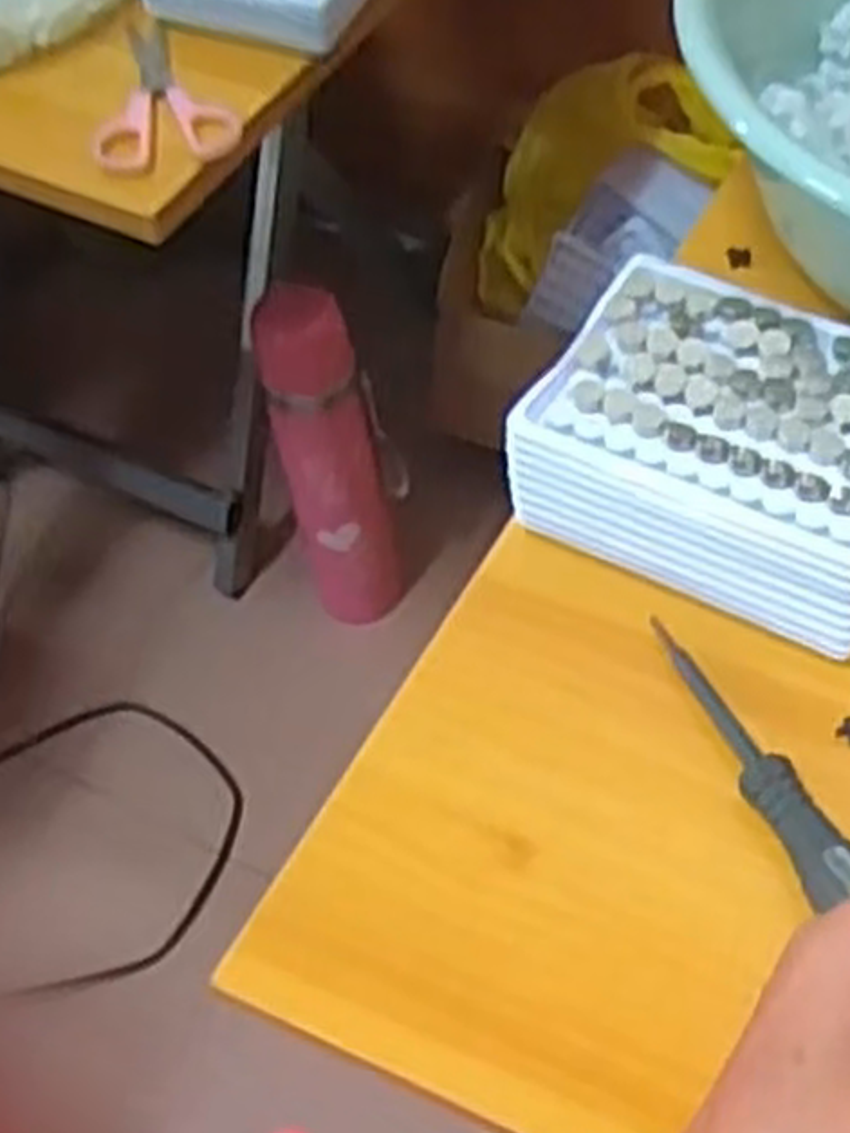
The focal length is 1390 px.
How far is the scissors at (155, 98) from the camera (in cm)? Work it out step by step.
Opposite edges: (145, 15), (145, 173)
Actual size parallel to the image plane ≈ 7.2 cm
Apparent size = 173 − 15 = 158 px
Depth = focal length × actual size ÷ apparent size = 1390 × 7.2 ÷ 158 = 63.3 cm
